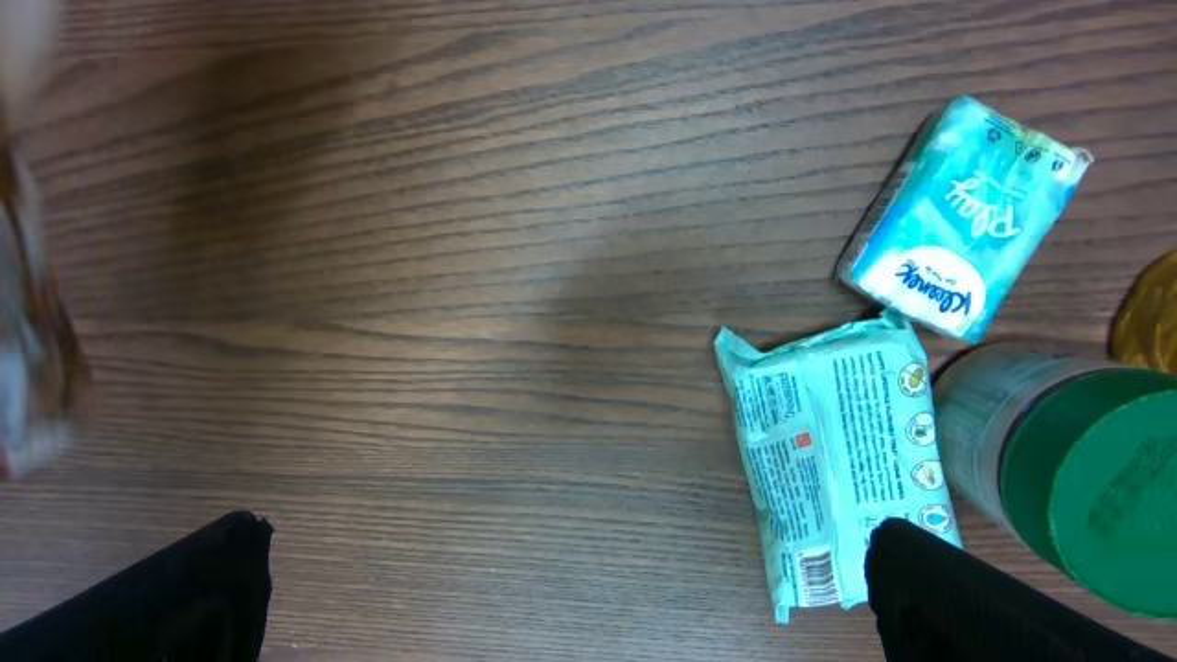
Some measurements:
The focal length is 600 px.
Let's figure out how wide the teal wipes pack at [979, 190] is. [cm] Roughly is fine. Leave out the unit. 5
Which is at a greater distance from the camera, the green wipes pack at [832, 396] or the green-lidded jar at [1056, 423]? green wipes pack
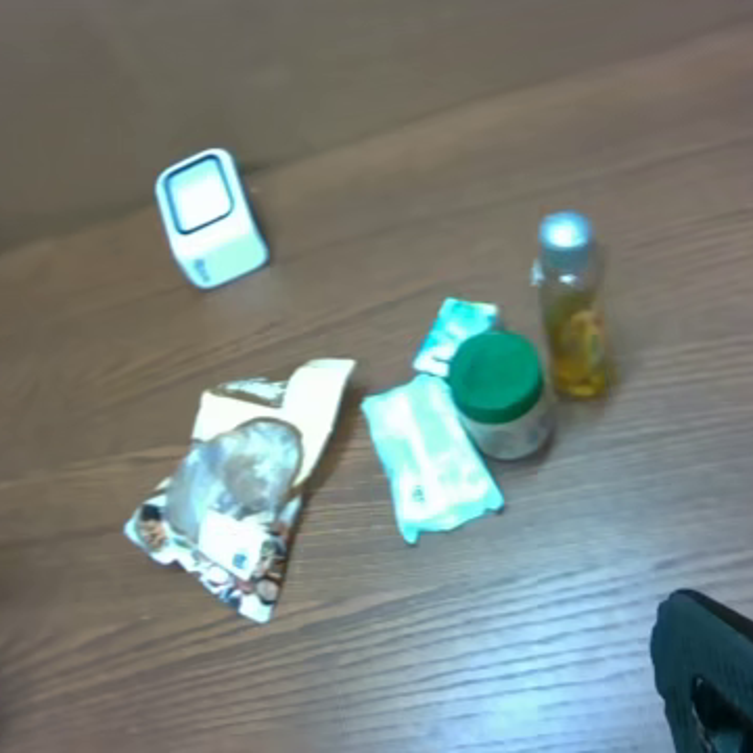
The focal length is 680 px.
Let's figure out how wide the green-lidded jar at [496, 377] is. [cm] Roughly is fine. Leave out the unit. 6
